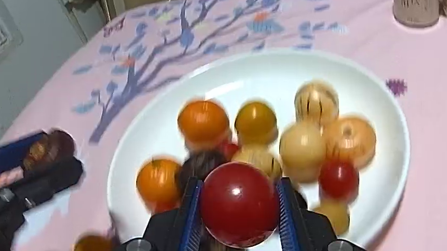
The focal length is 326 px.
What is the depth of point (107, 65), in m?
0.534
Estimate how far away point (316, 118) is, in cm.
28.1
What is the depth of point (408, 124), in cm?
27.2
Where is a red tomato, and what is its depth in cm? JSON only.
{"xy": [238, 203], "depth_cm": 10.5}
